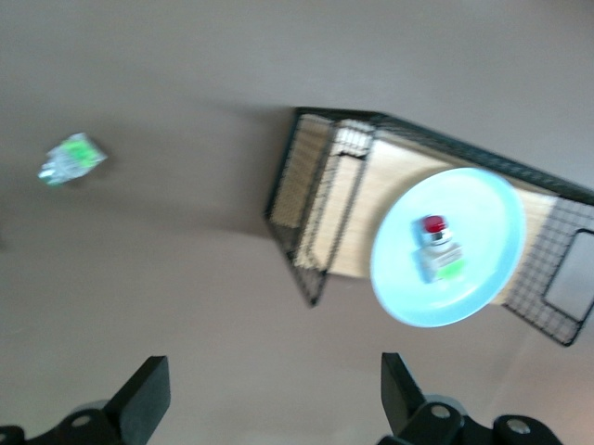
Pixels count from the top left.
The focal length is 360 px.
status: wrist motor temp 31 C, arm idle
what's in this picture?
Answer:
A black wire mesh basket with a light blue plate and a small red-capped bottle on it, a crinkly silver and green item off to the left, and dark gripper parts at the bottom.
What's the distance from my viewpoint to the plate at (486, 218)? (in centimeters)
Answer:
40.2cm, roughly.
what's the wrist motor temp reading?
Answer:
The wrist motor is at 31 C.
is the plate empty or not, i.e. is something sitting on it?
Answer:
Yes, something's on it.
How far apart are the point at (497, 386) and the plate at (486, 218) in real space, point to point? (in centimeters)
Answer:
That's roughly 55.1cm.
Tell me how much more distant the point at (48, 417) is than the point at (447, 211). (in centimeters)
Answer:
About 15.0cm.
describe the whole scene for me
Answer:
The camera looks at a plain grey surface with a black mesh basket on the right, holding a light blue round plate with a small clear bottle on it. A small shiny silver and green item lies by itself on the left. Two black gripper fingers show along the bottom edge.
Does the point at (34, 129) lie beyond 60cm of the camera? (Y/N)
Answer:
N
